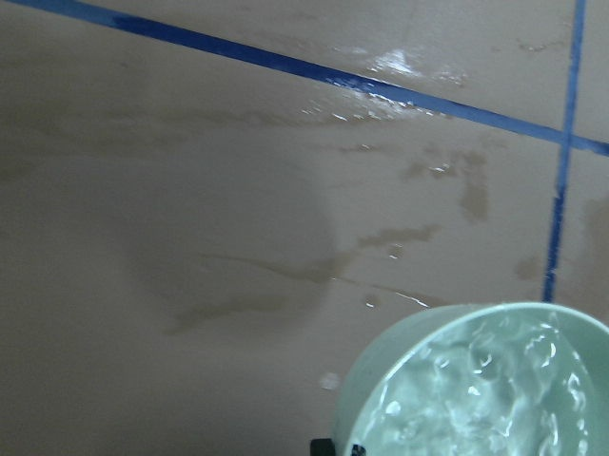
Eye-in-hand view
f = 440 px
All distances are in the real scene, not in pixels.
the spot at 586,278 distance from the spot at 529,418 = 0.202m.
the spot at 323,65 camera distance = 0.286m.
larger camera distance the spot at 493,87 or the spot at 75,434 = The spot at 493,87.
distance from the spot at 323,65 to the spot at 284,158 = 0.066m.
